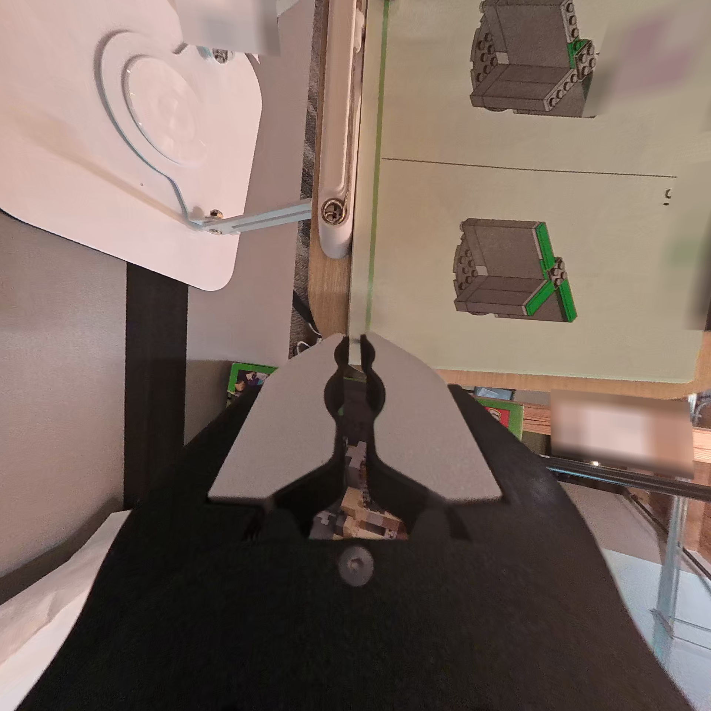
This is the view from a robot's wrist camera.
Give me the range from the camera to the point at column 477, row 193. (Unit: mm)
Measured from the camera, the point at column 477, row 193 is 141 mm away.
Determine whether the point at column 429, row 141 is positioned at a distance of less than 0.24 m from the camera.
yes
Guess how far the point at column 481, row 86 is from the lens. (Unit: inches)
Along the camera's viewing axis, the point at column 481, row 86 is 5.4 in out.
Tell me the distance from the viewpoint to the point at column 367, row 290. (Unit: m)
Seen from the camera, the point at column 367, row 290 lies at a depth of 0.145 m.
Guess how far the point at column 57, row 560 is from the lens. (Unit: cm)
Looking through the camera, the point at column 57, row 560 is about 19.3 cm away.
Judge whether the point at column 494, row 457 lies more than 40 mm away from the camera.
yes
